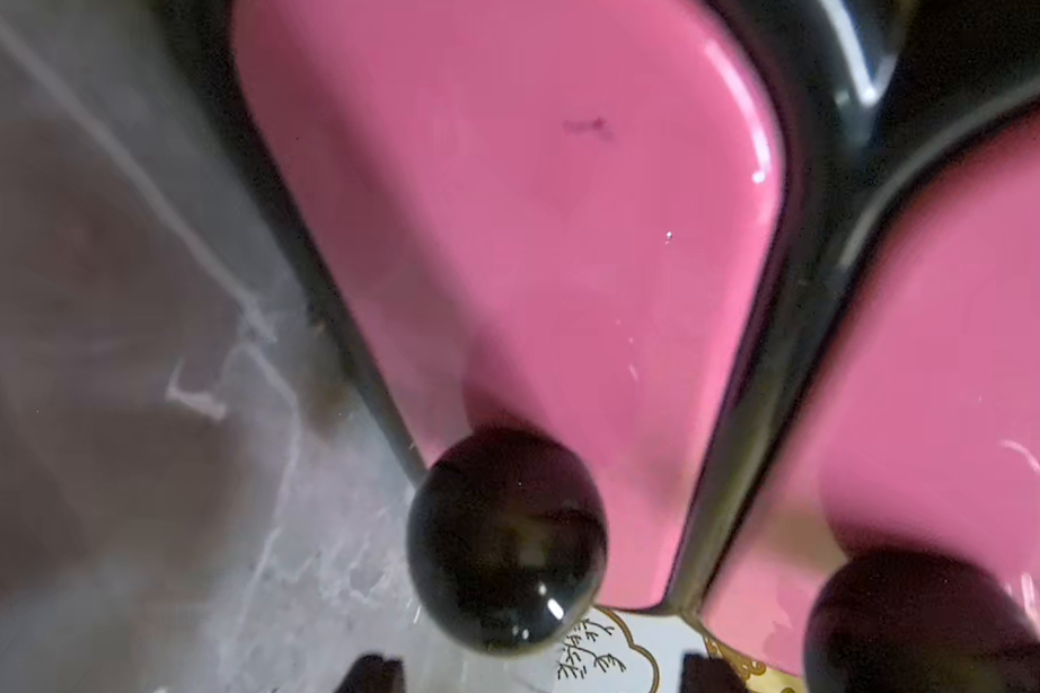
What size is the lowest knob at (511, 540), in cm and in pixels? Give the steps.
Physical span ~ 2.9 cm
Edges: (408, 540), (607, 540)
Span in pixels = 607 - 408 = 199 px
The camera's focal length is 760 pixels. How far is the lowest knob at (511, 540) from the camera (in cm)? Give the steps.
Distance from the camera = focal length * physical span / span in pixels = 760 * 2.9 / 199 = 11.1 cm
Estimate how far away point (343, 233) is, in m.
0.083
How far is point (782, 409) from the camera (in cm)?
8.6
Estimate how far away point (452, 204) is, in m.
0.073
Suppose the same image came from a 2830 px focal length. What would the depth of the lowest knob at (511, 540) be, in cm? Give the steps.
Distance from the camera = focal length * physical span / span in pixels = 2830 * 2.9 / 199 = 41.2 cm
